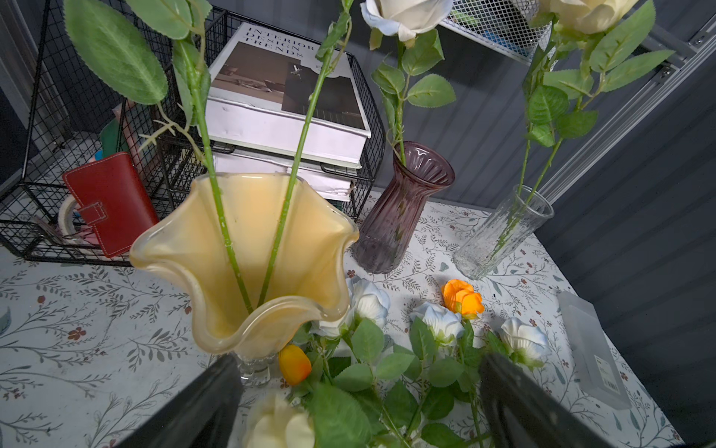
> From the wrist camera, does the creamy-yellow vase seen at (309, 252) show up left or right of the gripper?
Left
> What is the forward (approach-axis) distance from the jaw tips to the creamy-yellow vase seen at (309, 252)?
About 14.3 centimetres
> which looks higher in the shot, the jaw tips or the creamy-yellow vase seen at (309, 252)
The creamy-yellow vase seen at (309, 252)
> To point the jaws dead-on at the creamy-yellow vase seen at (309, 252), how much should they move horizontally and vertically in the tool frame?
Left 4.7 centimetres, down 4.5 centimetres
